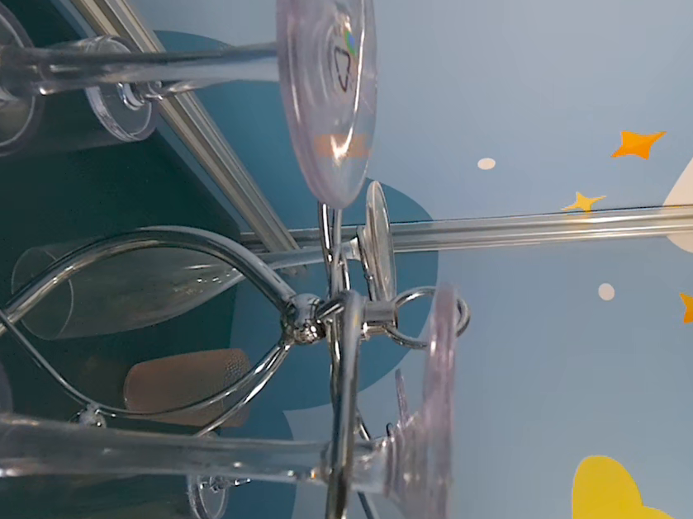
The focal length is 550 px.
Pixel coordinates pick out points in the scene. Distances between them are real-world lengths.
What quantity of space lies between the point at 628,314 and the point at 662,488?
235mm

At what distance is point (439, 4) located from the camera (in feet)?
1.72

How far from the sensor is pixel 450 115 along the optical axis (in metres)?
0.67

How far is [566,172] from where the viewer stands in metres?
0.76

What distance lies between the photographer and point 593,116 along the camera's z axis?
64.6cm

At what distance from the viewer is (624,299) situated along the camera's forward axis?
80.7 centimetres

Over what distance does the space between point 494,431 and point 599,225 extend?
13.65 inches

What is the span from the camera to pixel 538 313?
832mm

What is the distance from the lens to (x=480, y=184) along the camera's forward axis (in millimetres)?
804

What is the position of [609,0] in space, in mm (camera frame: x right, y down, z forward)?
(249, -224, 497)

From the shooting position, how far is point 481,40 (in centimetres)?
55.7

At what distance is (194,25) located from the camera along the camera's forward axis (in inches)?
22.74

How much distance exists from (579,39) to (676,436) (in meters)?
0.53

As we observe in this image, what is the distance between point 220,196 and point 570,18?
0.53 meters

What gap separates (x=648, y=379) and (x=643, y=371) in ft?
0.04

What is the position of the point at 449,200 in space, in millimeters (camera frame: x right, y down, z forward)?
(166, -82, 849)

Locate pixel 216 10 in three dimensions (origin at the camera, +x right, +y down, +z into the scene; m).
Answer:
(-0.117, -0.218, 0.558)

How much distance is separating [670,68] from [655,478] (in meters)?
0.51
